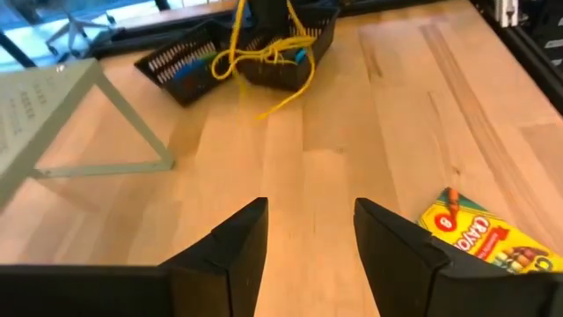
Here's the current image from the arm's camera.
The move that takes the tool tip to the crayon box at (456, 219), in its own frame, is 14.1 centimeters to the right, 7.8 centimeters down and 12.1 centimeters forward.
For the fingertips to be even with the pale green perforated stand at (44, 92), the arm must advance 14.1 centimeters.
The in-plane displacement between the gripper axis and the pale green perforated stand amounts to 20.9 centimeters to the left and 2.9 centimeters up.
